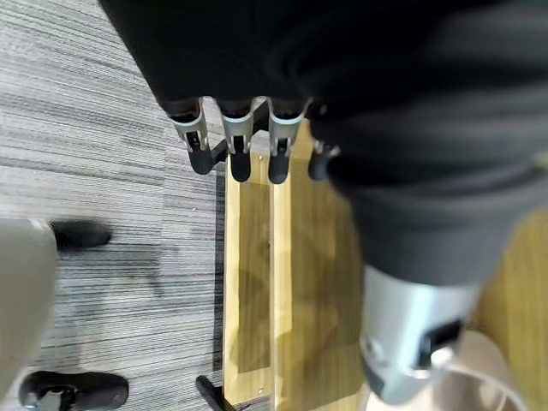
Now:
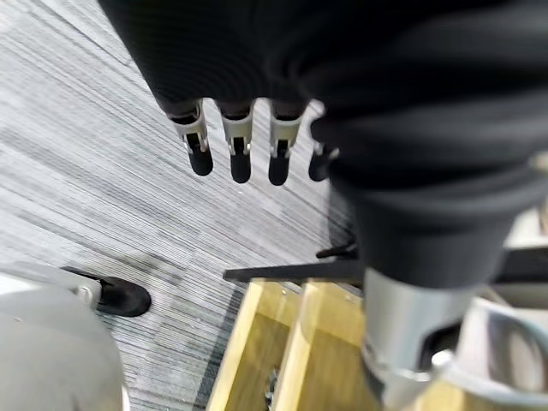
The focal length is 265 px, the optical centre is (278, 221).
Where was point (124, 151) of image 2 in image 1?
[45, 60]
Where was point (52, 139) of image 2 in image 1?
out of view
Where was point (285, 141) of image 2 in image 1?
on the gripper
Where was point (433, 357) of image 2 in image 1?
on the gripper
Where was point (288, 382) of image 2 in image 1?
[280, 209]
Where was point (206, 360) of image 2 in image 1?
[214, 240]
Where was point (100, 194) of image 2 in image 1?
[43, 113]
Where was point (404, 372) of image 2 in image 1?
on the gripper
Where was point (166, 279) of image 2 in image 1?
[148, 181]
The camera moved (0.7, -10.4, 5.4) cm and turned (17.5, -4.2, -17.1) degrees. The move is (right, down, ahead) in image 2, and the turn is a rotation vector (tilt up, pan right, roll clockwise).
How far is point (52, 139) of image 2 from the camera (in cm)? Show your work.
Same point in image 1: out of view, so can't triangulate
Estimated depth ≈ 51.5 cm
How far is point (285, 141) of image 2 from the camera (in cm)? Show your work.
Same point in image 1: it moves with the camera, so can't triangulate
Estimated depth ≈ 14.1 cm
